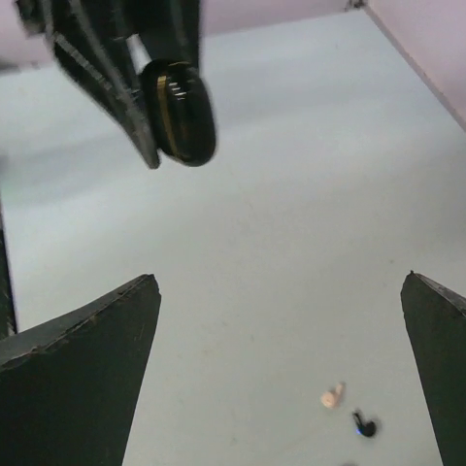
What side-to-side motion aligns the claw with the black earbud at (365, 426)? Just about 9.1 cm right.
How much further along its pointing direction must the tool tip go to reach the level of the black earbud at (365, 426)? About 4.3 cm along the axis.
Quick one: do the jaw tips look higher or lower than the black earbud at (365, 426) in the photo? The jaw tips are higher in the photo.
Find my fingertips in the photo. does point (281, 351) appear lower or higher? Point (281, 351) is lower in the photo.
